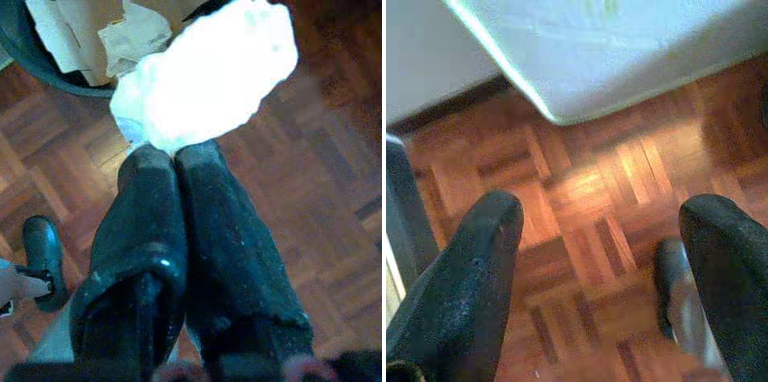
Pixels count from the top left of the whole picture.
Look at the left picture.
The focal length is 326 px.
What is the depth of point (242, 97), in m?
0.082
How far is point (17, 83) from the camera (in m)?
0.668
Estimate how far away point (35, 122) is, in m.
0.673
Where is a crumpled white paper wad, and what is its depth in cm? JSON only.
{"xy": [207, 74], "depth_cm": 7.9}
